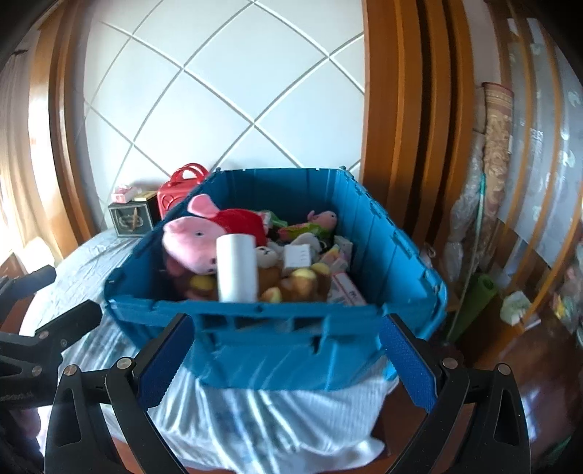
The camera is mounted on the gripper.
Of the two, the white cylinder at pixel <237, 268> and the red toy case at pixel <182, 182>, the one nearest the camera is the white cylinder.
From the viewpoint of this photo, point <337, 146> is 82.9 centimetres away.
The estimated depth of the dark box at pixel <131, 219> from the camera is 83.7 centimetres.
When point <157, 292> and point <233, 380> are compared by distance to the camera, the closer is point <157, 292>.
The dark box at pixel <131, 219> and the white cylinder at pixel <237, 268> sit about 89.1 centimetres from each other.
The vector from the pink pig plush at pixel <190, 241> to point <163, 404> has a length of 35.9 centimetres.
